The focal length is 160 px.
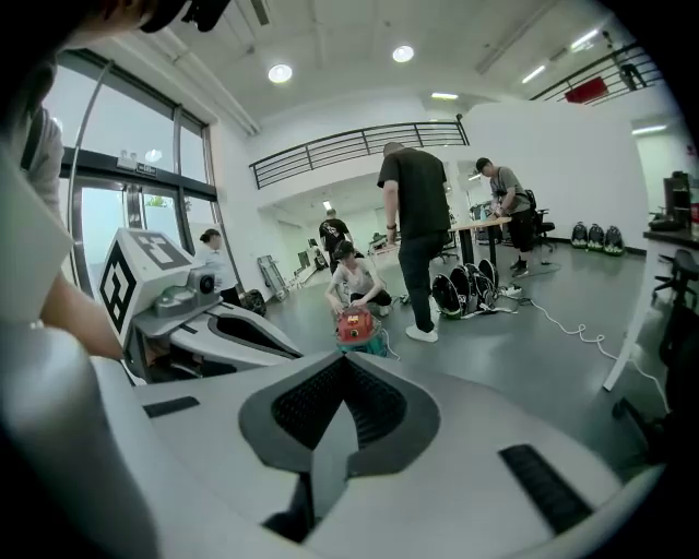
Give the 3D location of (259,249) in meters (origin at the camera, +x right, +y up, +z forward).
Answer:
(-2.113, 0.603, 3.843)

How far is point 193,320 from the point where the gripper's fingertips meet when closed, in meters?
0.128

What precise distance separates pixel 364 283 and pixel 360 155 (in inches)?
143.22

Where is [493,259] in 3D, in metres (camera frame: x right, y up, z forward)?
(1.952, 0.187, 1.727)

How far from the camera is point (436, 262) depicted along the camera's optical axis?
128.64 inches

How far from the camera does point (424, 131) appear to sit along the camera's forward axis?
335.7 centimetres

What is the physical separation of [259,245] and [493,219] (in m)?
4.511

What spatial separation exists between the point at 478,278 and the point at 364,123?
454.7 centimetres

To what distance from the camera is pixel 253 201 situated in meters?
3.900

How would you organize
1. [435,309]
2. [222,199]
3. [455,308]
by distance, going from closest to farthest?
[455,308], [435,309], [222,199]

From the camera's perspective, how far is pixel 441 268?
9.217 ft

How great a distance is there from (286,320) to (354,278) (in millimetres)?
1525

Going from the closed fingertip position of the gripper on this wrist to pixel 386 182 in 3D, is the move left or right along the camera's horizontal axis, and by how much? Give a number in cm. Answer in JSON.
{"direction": "right", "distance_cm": 27.2}

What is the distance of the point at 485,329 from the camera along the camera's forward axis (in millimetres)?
1059

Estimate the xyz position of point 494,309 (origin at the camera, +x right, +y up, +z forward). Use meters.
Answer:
(1.354, -0.325, 1.170)

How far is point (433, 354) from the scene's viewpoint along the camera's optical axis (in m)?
1.052

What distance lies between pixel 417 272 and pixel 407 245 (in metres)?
0.210

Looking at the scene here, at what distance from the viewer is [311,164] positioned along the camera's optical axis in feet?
12.138

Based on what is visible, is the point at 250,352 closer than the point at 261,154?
Yes

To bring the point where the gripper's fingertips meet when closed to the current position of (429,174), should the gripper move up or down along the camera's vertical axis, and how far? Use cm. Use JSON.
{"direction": "up", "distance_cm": 72.5}

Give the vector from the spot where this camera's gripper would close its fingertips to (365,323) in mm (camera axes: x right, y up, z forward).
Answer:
(138, -258, 885)

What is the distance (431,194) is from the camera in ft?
3.159

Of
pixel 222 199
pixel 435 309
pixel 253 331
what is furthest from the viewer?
pixel 222 199

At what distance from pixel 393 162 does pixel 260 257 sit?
3779 mm

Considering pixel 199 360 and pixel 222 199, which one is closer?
pixel 199 360

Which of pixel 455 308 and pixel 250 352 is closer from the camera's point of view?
pixel 250 352

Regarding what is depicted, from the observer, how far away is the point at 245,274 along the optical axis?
3260 mm
